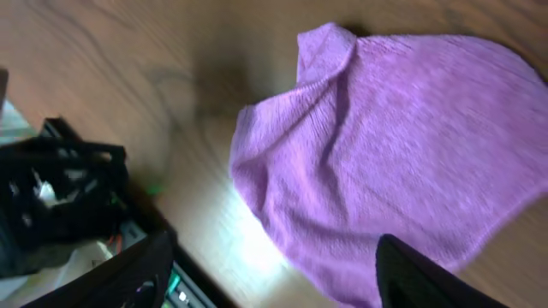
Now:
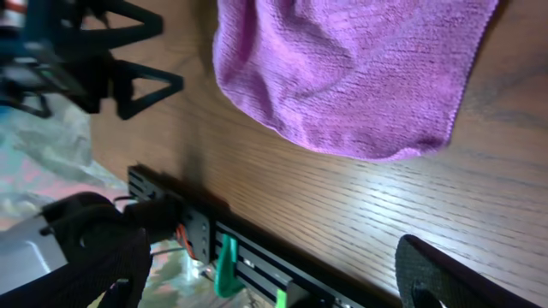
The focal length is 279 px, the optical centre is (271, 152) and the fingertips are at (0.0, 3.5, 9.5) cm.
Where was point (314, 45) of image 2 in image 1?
[328, 196]
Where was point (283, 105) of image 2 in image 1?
[277, 214]
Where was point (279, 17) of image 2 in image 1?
[316, 165]
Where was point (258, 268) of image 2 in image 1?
[190, 303]
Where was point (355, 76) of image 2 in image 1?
[344, 238]
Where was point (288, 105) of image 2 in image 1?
[281, 217]
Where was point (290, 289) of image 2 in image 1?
out of view
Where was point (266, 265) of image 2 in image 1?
[198, 303]
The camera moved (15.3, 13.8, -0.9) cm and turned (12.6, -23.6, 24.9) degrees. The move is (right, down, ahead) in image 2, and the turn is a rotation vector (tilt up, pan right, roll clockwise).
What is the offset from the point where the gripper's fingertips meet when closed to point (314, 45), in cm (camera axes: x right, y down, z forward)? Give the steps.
Same point in image 1: (328, 196)
Lens distortion: small
Corrected for the turn = (328, 196) rotated by (-12.6, 23.6, -24.9) degrees = (506, 212)
Disparity in x = 506 - 314 = 192 px
Pixels from centre = 506 - 271 = 235 px
Depth = (focal length * move right - pixels from centre * move ahead) / disparity = (279 * 15.3 - 235 * (-0.9)) / 192 = (4268.7 - (-211.5)) / 192 = 4480.2 / 192 = 23.3 cm
Right of the camera = (x - centre x) * depth / focal length = (314 - 271) * 23.3 / 279 = 3.6 cm
Down from the camera = (y - centre y) * depth / focal length = (45 - 152) * 23.3 / 279 = -8.9 cm
From the fingertips = (right, down, depth) - fingertips = (3.6, -8.9, 23.3) - (0.0, 3.5, 9.5) = (3.6, -12.4, 13.8) cm
Is that point where the fingertips would close? no
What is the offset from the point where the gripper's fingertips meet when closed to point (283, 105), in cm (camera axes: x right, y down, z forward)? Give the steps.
Same point in image 1: (277, 214)
Lens distortion: small
Corrected for the turn = (277, 214) rotated by (-12.6, 23.6, -24.9) degrees = (450, 256)
Disparity in x = 450 - 283 = 167 px
Pixels from centre = 450 - 271 = 179 px
Depth = (focal length * move right - pixels from centre * move ahead) / disparity = (279 * 15.3 - 179 * (-0.9)) / 167 = (4268.7 - (-161.1)) / 167 = 4429.8 / 167 = 26.5 cm
Right of the camera = (x - centre x) * depth / focal length = (283 - 271) * 26.5 / 279 = 1.1 cm
Down from the camera = (y - centre y) * depth / focal length = (105 - 152) * 26.5 / 279 = -4.5 cm
From the fingertips = (right, down, depth) - fingertips = (1.1, -4.5, 26.5) - (0.0, 3.5, 9.5) = (1.1, -8.0, 17.0) cm
Is that point where the fingertips would close? no
